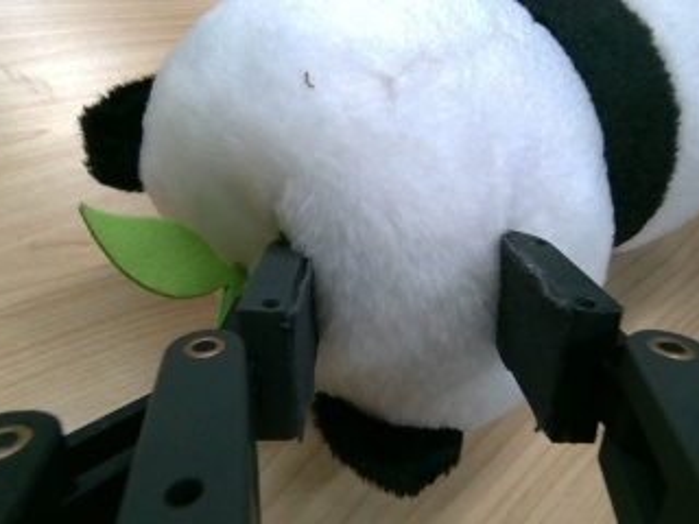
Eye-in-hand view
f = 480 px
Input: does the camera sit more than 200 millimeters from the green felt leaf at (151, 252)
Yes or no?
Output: No
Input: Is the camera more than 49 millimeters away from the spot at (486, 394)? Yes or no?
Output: Yes
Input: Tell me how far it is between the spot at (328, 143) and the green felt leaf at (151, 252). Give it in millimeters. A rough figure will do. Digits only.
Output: 54
